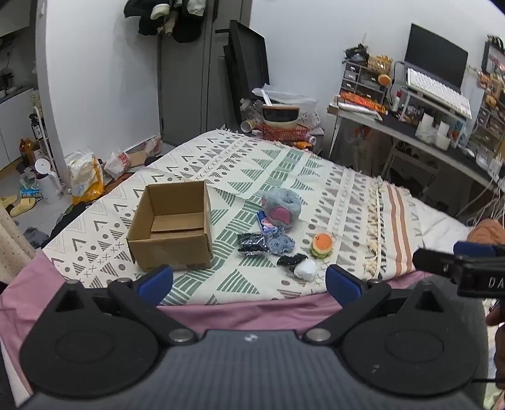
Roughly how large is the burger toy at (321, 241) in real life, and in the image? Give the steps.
Physical span ≈ 6.0 cm
Edge pixels: (320, 258), (323, 232)
Apparent span = √((323 − 320)² + (258 − 232)²) = 26 px
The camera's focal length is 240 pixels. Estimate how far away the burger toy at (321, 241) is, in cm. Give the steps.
Depth = focal length × physical span / apparent span = 240 × 6.0 / 26 = 55.4 cm
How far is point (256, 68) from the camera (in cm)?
108.3
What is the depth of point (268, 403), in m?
0.036
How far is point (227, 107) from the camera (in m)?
1.044
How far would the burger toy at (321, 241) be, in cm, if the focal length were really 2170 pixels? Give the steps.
Depth = focal length × physical span / apparent span = 2170 × 6.0 / 26 = 500.8 cm
